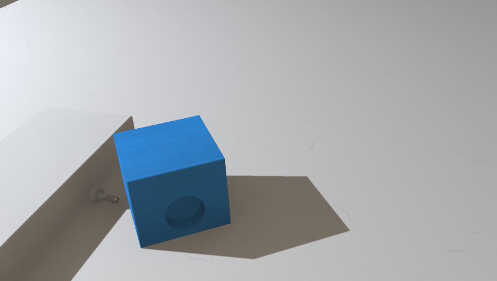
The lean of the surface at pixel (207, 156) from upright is 90°.
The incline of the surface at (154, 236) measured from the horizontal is 90°.
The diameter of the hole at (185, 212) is 2.7 centimetres.
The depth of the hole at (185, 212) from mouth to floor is 1.0 centimetres.
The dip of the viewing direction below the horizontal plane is 32°.
